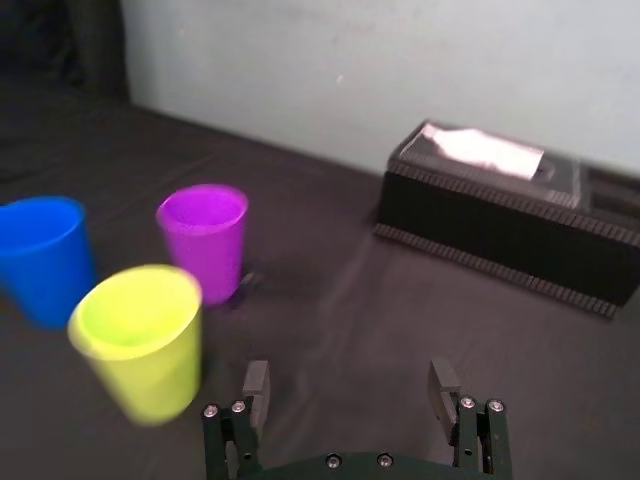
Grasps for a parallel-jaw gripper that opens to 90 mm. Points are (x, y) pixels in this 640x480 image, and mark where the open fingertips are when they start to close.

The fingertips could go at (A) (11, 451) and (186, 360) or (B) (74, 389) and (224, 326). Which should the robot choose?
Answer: B

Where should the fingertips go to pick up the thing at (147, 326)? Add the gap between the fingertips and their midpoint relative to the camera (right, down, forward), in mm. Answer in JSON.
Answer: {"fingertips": [[68, 367], [218, 317]], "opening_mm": 85, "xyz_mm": [-105, 56, 235]}

